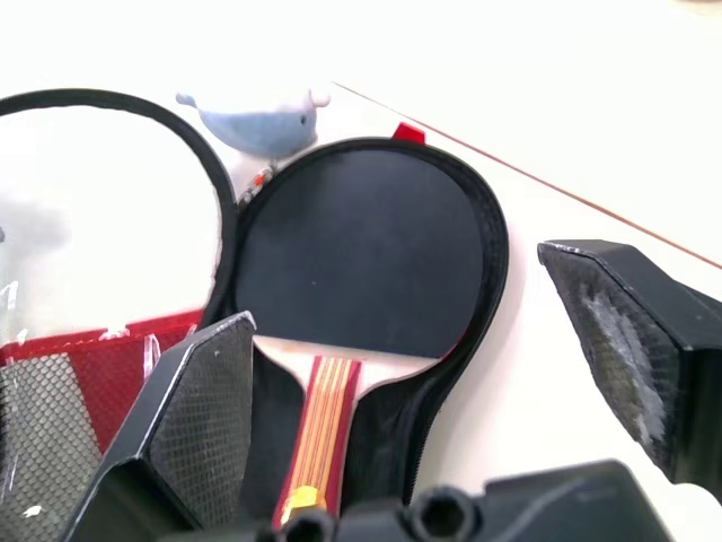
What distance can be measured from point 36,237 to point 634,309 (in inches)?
13.70

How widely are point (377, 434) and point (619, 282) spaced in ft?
0.59

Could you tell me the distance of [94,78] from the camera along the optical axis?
38.9 centimetres

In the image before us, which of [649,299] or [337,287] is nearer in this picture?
[649,299]

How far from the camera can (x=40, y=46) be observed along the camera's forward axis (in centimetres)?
41.3

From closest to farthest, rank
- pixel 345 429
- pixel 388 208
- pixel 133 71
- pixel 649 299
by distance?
pixel 649 299 → pixel 345 429 → pixel 388 208 → pixel 133 71

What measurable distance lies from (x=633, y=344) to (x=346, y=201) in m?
0.24

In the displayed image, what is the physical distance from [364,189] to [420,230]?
4.9 cm

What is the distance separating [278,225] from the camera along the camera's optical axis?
0.962 ft

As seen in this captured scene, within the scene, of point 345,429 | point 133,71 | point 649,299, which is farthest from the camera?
point 133,71

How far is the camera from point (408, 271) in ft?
0.90

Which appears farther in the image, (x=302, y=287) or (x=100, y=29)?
(x=100, y=29)

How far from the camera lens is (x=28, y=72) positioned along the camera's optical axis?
392 millimetres

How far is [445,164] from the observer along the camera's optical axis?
0.30 m

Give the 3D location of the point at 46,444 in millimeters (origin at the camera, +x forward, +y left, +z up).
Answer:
(230, 162, -91)

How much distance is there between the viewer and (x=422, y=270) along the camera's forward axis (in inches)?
10.82

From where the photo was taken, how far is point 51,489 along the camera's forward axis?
0.22 metres

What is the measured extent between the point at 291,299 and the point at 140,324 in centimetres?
9.2

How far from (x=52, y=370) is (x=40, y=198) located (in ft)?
0.45

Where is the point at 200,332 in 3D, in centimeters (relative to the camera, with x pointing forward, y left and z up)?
(9.1, 3.2, -1.3)

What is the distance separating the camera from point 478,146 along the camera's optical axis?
345 millimetres

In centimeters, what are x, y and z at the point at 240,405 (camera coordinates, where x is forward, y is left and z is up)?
(9.0, 2.3, -2.7)

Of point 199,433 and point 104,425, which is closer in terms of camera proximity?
point 199,433
